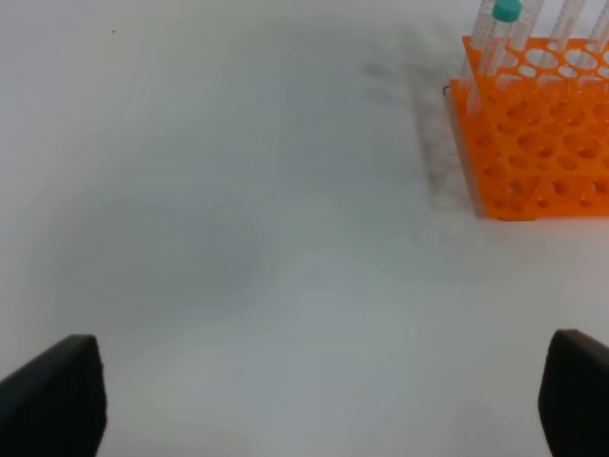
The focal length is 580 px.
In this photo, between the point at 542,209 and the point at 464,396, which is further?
the point at 542,209

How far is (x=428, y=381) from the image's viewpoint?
1.262ft

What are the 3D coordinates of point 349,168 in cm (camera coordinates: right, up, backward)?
(3.5, 5.4, -49.7)

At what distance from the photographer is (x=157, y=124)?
1.674 ft

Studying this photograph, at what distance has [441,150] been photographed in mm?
520

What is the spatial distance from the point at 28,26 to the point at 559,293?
555 mm

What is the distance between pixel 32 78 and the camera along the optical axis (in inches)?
21.17

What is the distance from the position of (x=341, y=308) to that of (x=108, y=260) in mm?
173

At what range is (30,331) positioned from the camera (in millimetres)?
385

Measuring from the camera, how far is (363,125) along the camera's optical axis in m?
0.532

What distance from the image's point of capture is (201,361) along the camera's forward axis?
15.00 inches

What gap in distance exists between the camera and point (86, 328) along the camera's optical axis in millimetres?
388

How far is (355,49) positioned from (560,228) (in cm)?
27.5

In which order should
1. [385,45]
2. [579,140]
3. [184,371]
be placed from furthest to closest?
[385,45] > [579,140] > [184,371]

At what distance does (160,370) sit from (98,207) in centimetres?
14.9

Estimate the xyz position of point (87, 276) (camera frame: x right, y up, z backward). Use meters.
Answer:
(-0.158, -0.032, -0.413)

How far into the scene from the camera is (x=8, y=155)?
1.567ft

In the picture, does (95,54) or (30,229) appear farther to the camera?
(95,54)

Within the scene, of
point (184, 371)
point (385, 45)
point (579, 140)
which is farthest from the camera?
point (385, 45)

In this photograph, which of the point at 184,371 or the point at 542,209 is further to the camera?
the point at 542,209

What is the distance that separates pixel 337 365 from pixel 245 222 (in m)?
0.137

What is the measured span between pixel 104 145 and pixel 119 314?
16.6 centimetres

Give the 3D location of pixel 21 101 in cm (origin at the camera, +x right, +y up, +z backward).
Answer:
(-25.6, 11.6, -51.8)
